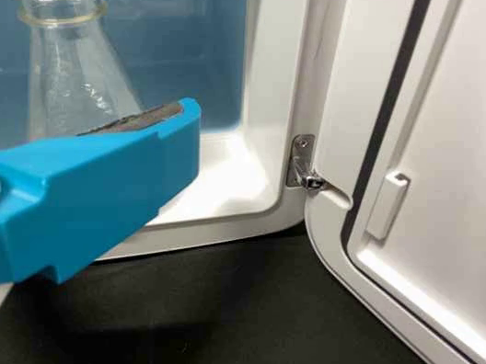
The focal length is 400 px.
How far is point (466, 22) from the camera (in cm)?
12.7
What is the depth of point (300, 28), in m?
0.172
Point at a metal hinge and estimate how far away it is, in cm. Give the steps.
Pixel: (303, 176)
Edge pixels: (306, 134), (306, 188)
Span in the image = 188 - 134 = 54 px
True span ≈ 2.8 cm
Depth = focal length * true span / span in the image = 400 * 2.8 / 54 = 20.7 cm
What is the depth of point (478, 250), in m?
0.151
